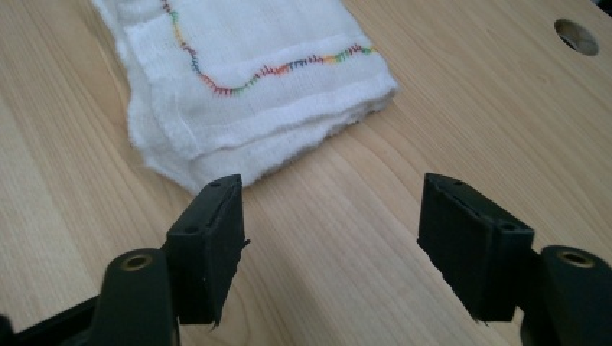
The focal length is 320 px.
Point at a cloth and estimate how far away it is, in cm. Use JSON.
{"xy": [247, 80], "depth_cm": 16.1}
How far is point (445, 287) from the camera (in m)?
0.16
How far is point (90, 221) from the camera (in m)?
0.14
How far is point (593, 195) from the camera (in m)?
0.22
